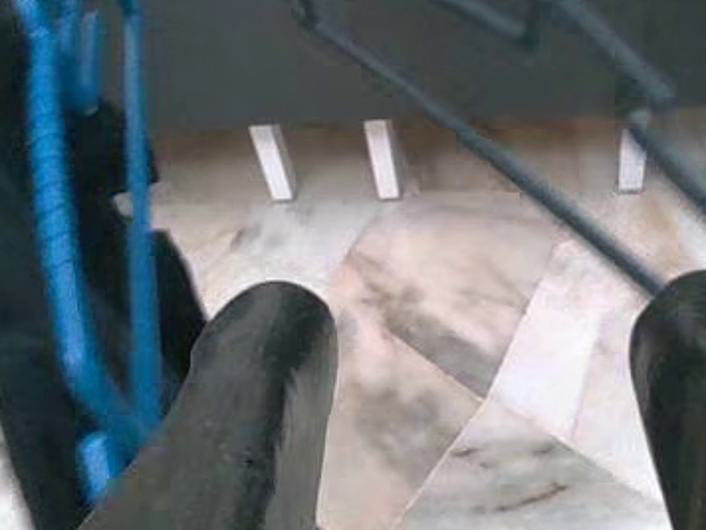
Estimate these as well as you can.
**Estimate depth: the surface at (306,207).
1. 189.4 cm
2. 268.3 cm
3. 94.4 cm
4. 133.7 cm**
4

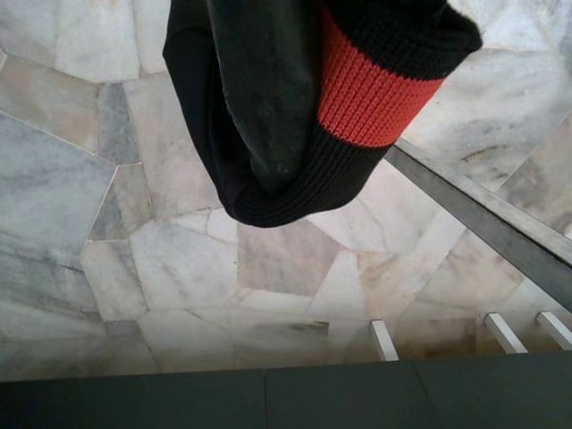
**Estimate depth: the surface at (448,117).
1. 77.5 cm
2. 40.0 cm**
1

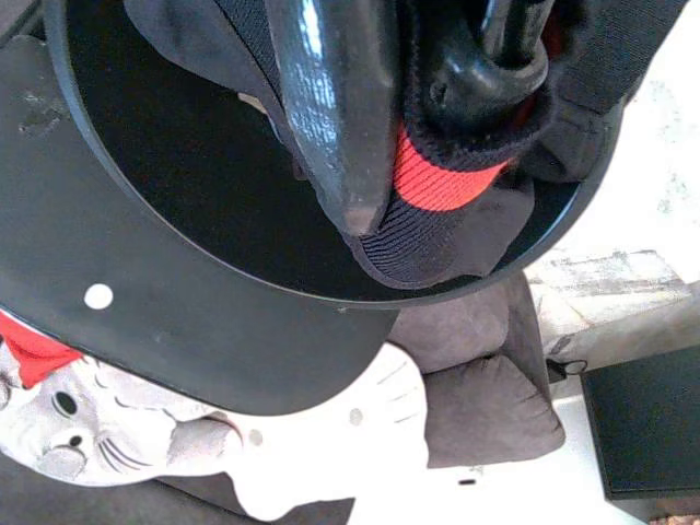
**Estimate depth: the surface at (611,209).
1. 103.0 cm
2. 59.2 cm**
1

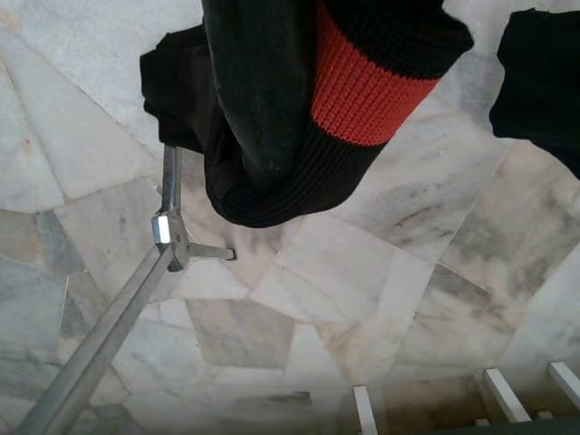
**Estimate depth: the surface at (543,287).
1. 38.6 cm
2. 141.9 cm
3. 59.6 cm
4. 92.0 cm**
4

